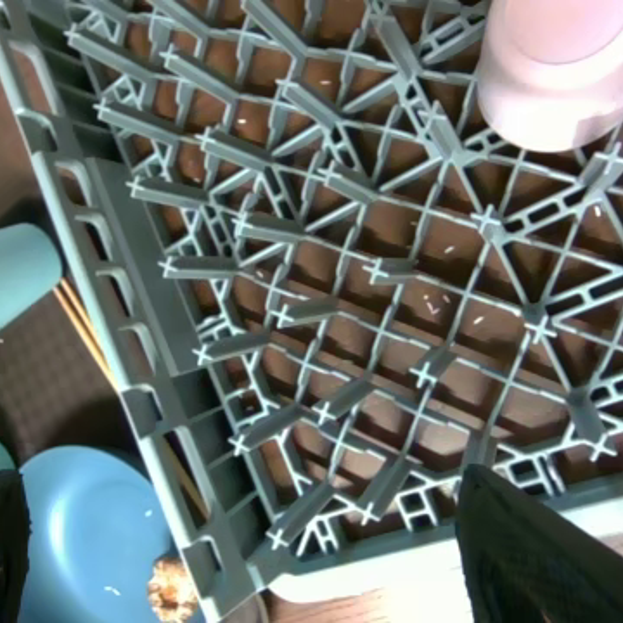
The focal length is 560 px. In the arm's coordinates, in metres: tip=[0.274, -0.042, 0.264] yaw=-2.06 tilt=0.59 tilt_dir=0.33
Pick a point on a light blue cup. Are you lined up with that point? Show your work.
Light blue cup: at (4, 262)
Where the gripper would land: (442, 354)
Offset right in the picture ~ -0.295 m
Offset up in the picture ~ 0.056 m
Picture right, in the arm's axes = (cos(yaw), sin(yaw)) = (cos(-2.06), sin(-2.06)) = (-0.470, -0.883)
Picture up, in the arm's axes = (-sin(yaw), cos(yaw)) = (0.883, -0.470)
Move = offset right * picture right + offset up * picture up = -0.295 * (-0.470, -0.883) + 0.056 * (0.883, -0.470) = (0.188, 0.234) m
Goal = tip + move = (0.274, -0.042) + (0.188, 0.234) = (0.462, 0.192) m
Distance to move = sqrt(0.188**2 + 0.234**2) = 0.300 m
Lined up (within 0.02 m)? 0.300 >= 0.02, so no
